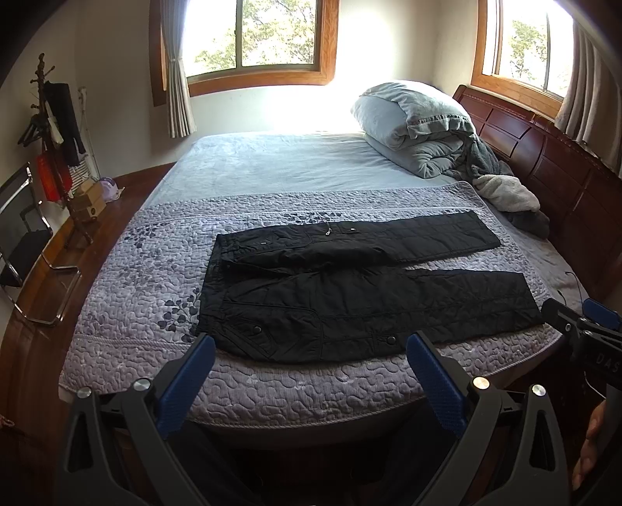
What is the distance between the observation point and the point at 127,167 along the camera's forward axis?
1857mm

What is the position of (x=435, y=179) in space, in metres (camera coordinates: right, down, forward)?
(0.619, -0.421, 1.021)

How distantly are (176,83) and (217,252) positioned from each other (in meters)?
1.85

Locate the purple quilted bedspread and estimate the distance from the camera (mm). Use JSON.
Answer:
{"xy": [155, 280], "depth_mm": 533}

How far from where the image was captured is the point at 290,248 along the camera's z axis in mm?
588

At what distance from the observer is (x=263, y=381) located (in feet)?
1.28

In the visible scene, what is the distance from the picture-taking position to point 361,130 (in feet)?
5.09

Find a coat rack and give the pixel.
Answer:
[41, 84]

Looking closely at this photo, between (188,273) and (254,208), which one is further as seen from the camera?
(254,208)

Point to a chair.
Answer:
[23,234]

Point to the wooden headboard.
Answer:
(564, 163)

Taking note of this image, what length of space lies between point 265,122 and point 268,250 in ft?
5.98

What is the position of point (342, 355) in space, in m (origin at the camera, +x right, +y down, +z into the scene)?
(0.059, 0.173, 0.428)

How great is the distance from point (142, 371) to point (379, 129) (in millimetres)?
1410

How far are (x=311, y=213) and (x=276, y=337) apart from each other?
0.47 meters

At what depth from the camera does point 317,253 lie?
56.1 cm

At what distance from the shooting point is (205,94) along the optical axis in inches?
61.71

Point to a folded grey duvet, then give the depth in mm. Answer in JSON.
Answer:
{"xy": [416, 124], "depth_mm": 923}

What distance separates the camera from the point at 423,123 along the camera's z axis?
91.3 cm

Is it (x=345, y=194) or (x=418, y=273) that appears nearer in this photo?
(x=418, y=273)

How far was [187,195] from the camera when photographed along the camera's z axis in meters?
0.86

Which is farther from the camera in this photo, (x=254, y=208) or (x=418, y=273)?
(x=254, y=208)
